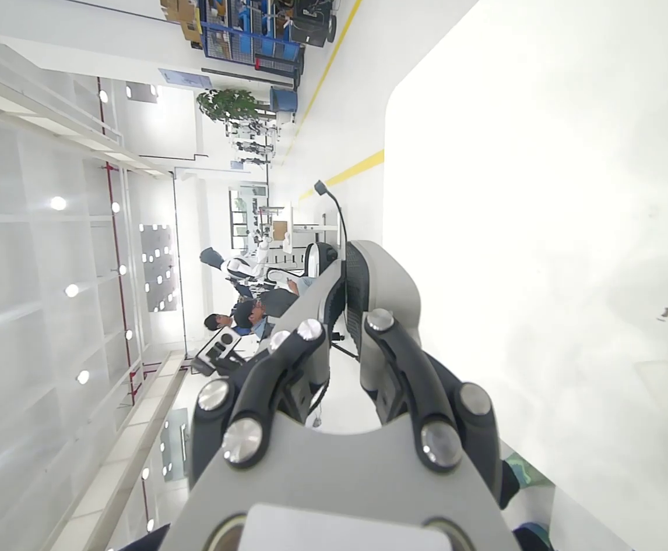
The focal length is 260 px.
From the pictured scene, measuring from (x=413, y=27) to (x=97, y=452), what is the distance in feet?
23.68

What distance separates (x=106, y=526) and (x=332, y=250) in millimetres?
5458

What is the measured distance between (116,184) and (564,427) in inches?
307.43

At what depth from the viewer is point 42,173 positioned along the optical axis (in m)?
4.31

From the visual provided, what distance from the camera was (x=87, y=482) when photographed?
4.59 meters

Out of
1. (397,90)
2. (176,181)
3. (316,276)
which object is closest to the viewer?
(397,90)

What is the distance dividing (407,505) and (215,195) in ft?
23.64

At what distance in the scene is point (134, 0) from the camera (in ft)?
11.90

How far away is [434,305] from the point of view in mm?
462

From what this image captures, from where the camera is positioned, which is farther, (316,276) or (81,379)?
(81,379)

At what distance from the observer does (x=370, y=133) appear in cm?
209.4

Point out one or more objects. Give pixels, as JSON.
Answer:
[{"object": "zip tie", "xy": [338, 214]}]

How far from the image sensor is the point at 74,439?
14.659ft

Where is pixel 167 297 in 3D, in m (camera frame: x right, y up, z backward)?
(-3.994, -0.489, -6.474)

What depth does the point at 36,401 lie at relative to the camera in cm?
397.6

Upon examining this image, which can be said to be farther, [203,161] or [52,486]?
[203,161]

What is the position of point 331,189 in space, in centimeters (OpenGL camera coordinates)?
(-2.5, 107.6, -315.0)

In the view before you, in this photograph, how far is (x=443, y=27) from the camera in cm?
126.0
